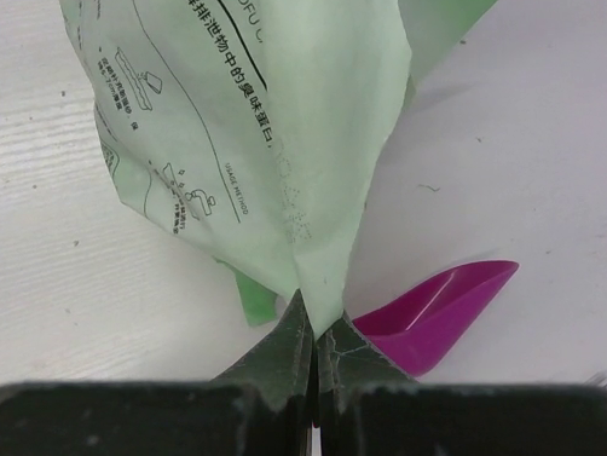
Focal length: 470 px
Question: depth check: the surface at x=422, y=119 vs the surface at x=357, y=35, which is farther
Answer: The surface at x=422, y=119.

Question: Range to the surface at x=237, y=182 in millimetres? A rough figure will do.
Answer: About 163 millimeters.

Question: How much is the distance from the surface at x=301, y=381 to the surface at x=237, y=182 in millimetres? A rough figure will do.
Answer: About 97 millimeters.

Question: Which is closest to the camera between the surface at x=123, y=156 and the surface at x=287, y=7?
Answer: The surface at x=287, y=7.

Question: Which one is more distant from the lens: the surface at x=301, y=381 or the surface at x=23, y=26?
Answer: The surface at x=23, y=26.

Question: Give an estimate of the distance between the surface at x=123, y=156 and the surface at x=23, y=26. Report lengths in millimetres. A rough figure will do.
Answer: About 156 millimeters.

